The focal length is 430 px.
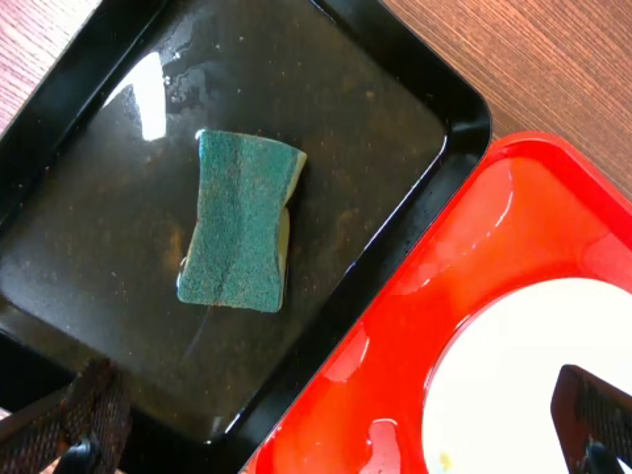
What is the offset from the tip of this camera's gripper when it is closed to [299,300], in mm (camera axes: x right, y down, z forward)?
(-14, 5, 168)

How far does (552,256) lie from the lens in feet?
0.915

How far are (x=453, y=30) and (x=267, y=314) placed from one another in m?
0.206

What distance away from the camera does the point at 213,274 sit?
0.230m

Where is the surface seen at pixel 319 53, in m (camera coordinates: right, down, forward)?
(0.002, -0.105, 0.244)

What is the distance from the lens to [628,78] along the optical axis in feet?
0.889

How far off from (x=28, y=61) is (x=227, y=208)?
0.425 feet

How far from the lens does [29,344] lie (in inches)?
9.82

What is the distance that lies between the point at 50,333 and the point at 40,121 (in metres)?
0.118

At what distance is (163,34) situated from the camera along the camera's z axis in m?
0.234

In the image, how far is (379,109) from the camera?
0.251 m

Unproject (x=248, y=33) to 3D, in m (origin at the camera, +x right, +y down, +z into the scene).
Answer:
(-0.037, -0.113, 0.239)

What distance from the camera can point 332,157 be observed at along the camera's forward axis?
0.828ft

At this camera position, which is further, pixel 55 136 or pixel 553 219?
pixel 553 219

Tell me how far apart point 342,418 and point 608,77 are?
28.5 centimetres

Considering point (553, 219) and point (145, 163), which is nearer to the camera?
point (145, 163)

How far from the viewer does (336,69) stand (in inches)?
9.68

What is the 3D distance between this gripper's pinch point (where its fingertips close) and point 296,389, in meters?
0.158

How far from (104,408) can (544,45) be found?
0.983 ft

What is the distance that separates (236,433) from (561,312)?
9.00 inches

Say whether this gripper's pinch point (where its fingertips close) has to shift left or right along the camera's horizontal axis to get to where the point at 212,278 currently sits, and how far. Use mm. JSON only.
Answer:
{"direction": "left", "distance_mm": 59}

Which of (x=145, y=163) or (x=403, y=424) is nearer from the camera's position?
(x=145, y=163)

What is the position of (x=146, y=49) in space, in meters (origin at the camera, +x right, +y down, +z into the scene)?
(-0.091, -0.101, 0.235)

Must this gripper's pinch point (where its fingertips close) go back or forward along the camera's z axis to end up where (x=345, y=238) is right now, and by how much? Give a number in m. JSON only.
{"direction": "forward", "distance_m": 0.165}

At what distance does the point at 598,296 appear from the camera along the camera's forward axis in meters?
0.280
